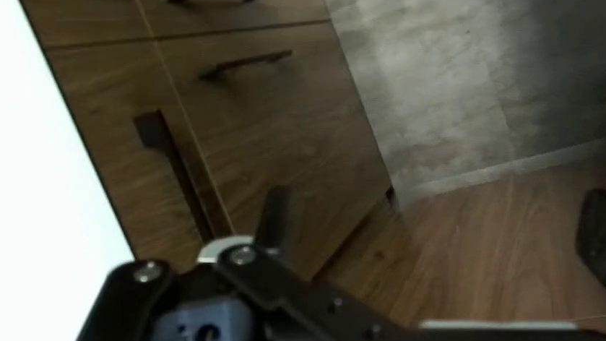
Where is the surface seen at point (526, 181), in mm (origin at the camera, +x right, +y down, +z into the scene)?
(427, 21, 993)

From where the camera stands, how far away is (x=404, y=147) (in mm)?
1248

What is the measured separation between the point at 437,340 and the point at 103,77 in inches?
20.86

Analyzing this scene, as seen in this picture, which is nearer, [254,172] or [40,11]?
[40,11]

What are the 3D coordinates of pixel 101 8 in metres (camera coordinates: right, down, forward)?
(-0.216, -0.175, 0.579)

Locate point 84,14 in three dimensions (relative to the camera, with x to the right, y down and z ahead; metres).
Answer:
(-0.226, -0.162, 0.559)

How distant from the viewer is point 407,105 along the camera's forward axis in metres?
1.21

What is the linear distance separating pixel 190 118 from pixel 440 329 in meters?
0.58

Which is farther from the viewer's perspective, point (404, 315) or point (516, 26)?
point (516, 26)

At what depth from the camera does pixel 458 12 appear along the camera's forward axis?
1.11 meters

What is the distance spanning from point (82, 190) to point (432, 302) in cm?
43.1

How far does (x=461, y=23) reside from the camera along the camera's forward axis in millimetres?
1110

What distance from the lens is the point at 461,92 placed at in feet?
3.79

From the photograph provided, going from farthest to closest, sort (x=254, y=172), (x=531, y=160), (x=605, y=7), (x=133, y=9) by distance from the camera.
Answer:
(x=531, y=160)
(x=605, y=7)
(x=254, y=172)
(x=133, y=9)

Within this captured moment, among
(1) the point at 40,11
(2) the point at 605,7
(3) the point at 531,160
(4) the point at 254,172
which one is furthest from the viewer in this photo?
(3) the point at 531,160

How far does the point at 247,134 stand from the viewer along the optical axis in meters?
0.75

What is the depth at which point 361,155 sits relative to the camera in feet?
3.58

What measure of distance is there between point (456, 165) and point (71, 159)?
90.8 cm

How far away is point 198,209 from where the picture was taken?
606mm

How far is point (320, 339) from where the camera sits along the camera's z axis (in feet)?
0.28

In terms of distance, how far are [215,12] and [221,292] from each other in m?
0.70

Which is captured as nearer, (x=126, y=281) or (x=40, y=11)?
(x=126, y=281)

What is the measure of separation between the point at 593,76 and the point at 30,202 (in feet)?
3.35
